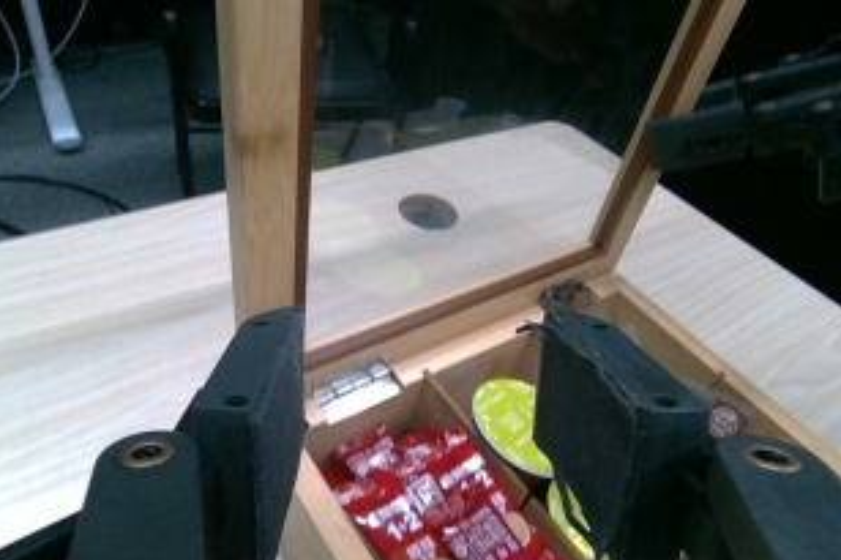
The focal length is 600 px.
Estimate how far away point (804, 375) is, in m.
0.41
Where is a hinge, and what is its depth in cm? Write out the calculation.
Pixel: (364, 386)
Endpoints: (320, 405), (392, 372)
Size in pixels = √((392 − 320)² + (405 − 372)²) = 79 px
True size ≈ 3.7 cm
Depth = focal length × true size ÷ size in pixels = 600 × 3.7 ÷ 79 = 28.1 cm
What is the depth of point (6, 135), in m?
1.58
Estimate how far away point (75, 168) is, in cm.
152.6
